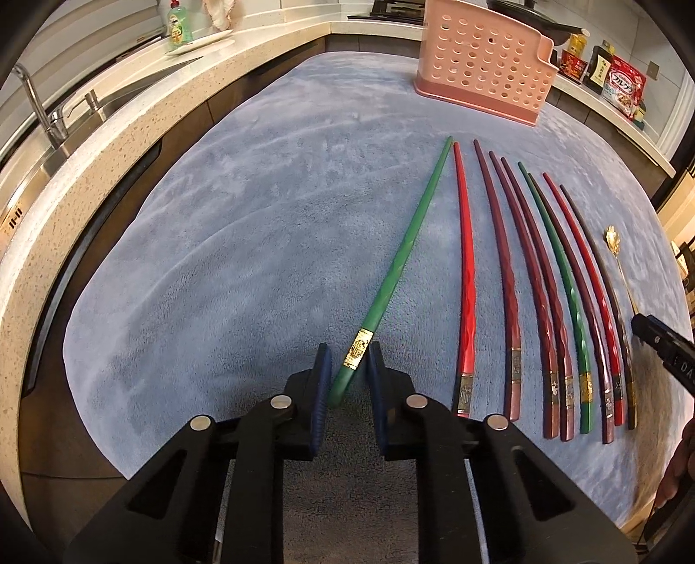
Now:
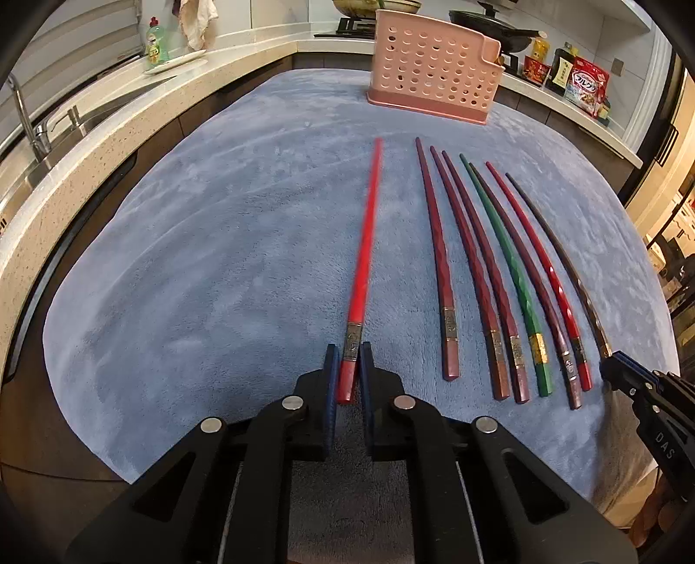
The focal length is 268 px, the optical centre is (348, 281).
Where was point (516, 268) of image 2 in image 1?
[575, 300]
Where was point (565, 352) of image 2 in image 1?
[607, 390]
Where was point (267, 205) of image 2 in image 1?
[321, 215]
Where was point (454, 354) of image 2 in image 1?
[516, 396]
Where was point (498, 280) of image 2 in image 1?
[559, 314]
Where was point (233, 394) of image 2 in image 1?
hidden
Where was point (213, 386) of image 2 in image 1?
hidden
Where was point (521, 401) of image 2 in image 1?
[566, 440]
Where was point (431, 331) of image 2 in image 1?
[497, 372]
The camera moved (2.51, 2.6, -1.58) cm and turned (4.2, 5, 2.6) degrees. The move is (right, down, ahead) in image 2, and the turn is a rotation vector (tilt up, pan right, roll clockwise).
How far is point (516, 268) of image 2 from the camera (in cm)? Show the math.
In image 1: (575, 300)
Lens distortion: too large to triangulate
Estimated depth ≈ 16.0 cm
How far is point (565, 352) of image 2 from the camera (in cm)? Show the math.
In image 1: (607, 390)
Lens distortion: too large to triangulate
Estimated depth ≈ 12.7 cm
